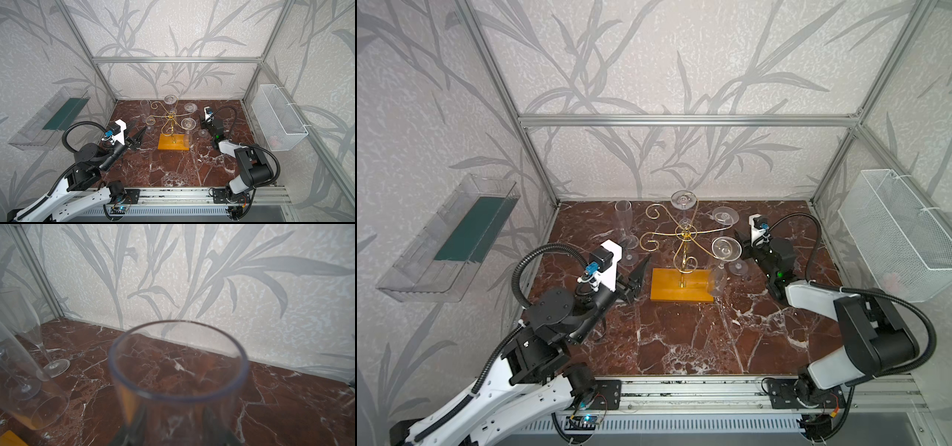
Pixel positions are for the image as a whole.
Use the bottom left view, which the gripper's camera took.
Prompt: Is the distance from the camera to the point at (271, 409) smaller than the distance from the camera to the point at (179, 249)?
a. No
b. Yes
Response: b.

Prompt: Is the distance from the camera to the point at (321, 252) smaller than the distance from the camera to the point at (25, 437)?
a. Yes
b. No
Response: b.

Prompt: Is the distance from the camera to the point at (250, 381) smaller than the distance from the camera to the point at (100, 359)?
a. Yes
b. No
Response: a.

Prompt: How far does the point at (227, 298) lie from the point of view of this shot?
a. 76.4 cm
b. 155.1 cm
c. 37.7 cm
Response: c.

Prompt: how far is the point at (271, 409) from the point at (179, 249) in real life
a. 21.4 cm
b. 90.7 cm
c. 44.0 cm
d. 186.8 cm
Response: c.

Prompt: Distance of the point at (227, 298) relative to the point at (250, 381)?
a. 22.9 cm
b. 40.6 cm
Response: a.

